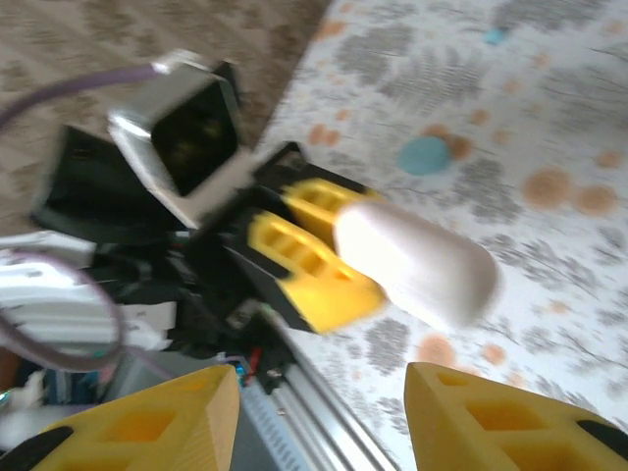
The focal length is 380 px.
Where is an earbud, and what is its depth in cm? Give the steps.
Position in the image: (435, 274)
Edges: (338, 216), (488, 305)
Size in pixels = √((488 - 338)² + (305 - 216)²) = 174 px
Physical size ≈ 5.9 cm
Distance from the camera = focal length · physical size / size in pixels = 380 · 5.9 / 174 = 12.9 cm
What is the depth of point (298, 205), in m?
0.17
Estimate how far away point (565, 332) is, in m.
0.32
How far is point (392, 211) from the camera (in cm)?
13.7
